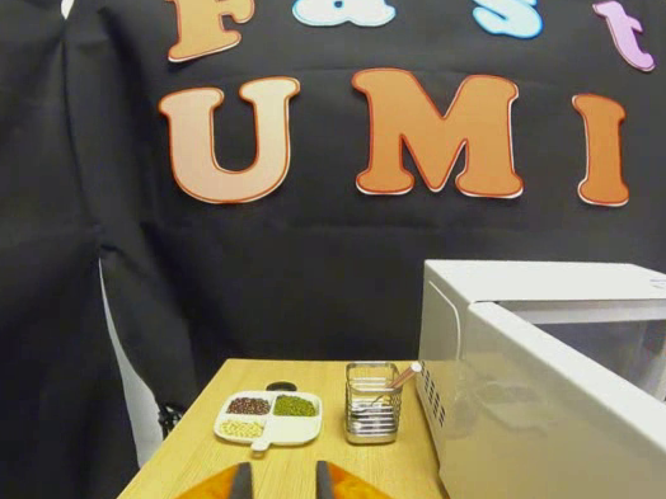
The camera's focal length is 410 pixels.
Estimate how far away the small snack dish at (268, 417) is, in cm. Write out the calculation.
True size ≈ 15.9 cm
Opposite edges: (215, 422), (320, 419)
Size in pixels = √((320 - 215)² + (422 - 419)²) = 105 px
Depth = focal length × true size / size in pixels = 410 × 15.9 / 105 = 62.1 cm
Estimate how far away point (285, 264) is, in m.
0.880
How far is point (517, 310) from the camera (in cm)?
36.3
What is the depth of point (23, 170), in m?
0.724
